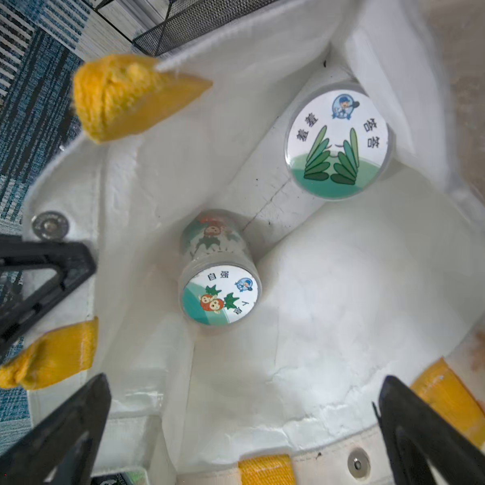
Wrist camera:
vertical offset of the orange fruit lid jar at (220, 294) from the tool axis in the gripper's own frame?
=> Go 76 mm down.
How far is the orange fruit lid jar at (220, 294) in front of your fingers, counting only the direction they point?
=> 155 mm from the fingertips.
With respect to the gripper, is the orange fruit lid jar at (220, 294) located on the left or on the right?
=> Going by the photo, left.
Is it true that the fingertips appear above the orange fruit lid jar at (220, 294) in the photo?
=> No.
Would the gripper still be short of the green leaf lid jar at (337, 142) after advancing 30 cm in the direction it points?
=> No
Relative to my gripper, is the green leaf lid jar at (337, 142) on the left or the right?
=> The green leaf lid jar at (337, 142)? right.
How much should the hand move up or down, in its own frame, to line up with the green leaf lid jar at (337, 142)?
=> You'd move 57 mm up.
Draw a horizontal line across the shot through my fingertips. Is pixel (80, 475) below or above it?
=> Pixel (80, 475) appears below the fingertips in the shot.
